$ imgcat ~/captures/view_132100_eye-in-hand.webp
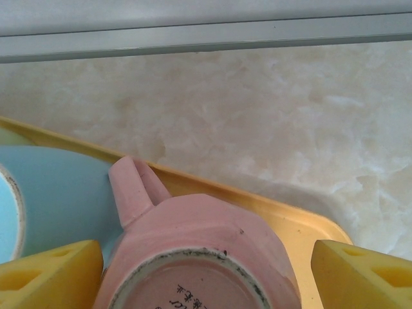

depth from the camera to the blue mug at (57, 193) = 10 centimeters.
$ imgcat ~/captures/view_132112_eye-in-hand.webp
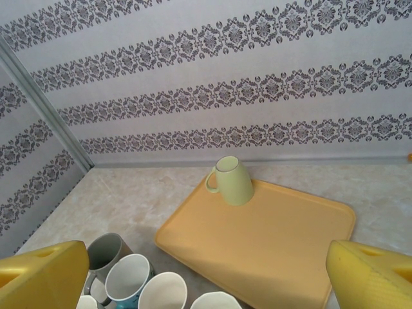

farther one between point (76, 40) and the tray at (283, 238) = Point (76, 40).
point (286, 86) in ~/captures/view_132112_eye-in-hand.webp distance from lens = 58 centimeters.
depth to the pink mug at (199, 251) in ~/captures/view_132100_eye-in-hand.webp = 7 centimeters.
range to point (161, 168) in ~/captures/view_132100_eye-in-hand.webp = 18 centimeters.
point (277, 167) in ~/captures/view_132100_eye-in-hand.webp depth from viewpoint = 19 centimeters.
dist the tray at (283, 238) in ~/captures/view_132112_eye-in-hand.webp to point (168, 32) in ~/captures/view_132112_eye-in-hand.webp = 52 centimeters.
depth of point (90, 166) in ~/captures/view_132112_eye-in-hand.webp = 102 centimeters.
